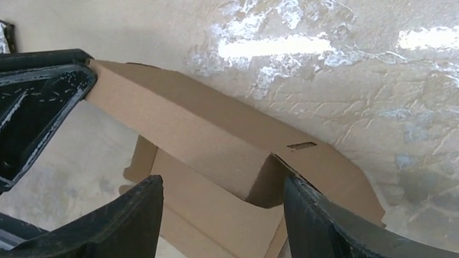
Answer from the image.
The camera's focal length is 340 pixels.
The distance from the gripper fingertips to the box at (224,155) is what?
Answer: The gap is 12 millimeters.
